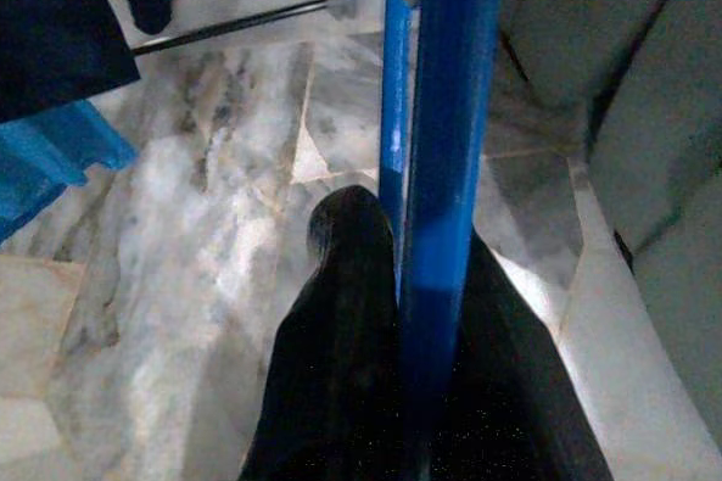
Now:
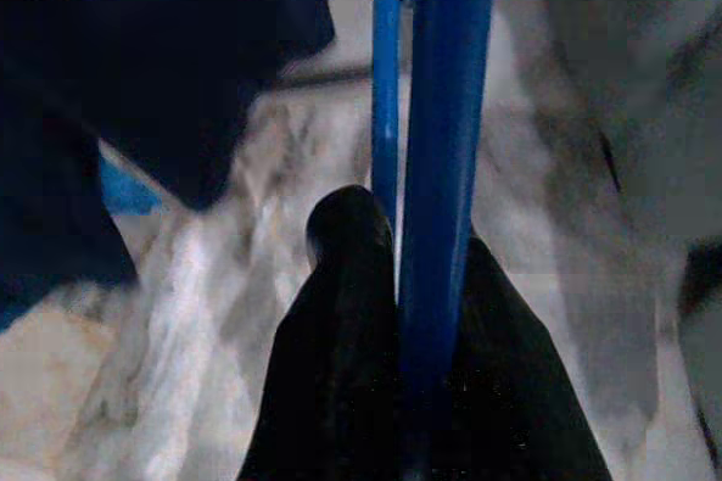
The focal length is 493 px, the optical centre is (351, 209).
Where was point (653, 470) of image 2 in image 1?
[588, 294]
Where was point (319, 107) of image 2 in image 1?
[253, 48]
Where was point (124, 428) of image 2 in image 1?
[107, 347]
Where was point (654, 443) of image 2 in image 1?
[586, 273]
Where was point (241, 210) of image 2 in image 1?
[193, 143]
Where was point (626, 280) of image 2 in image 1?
[541, 148]
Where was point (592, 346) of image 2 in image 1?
[522, 205]
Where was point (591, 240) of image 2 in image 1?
[507, 121]
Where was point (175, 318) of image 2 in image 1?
[143, 244]
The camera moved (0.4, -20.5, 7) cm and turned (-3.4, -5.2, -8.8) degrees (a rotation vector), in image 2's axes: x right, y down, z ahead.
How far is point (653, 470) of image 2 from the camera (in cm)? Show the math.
Match in image 1: (588, 294)
Lens distortion: small
Corrected for the turn = (588, 294) rotated by (3.4, 5.2, 8.8) degrees = (628, 308)
Disparity in y = 308 - 470 = -162 px
Pixels from centre = 308 - 209 = 99 px
Depth = (focal length × move down - pixels from centre × move ahead) / disparity = (493 × (-20.5) - 99 × 7) / (-162) = (-10106.5 - 693) / (-162) = -10799.5 / (-162) = 66.7 cm
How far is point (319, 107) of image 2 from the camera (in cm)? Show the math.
Match in image 1: (253, 48)
Lens distortion: small
Corrected for the turn = (253, 48) rotated by (3.4, 5.2, 8.8) degrees = (325, 7)
Disparity in y = 7 - 107 = -100 px
Pixels from centre = 7 - 209 = -202 px
Depth = (focal length × move down - pixels from centre × move ahead) / disparity = (493 × (-20.5) - (-202) × 7) / (-100) = (-10106.5 - (-1414)) / (-100) = -8692.5 / (-100) = 86.9 cm
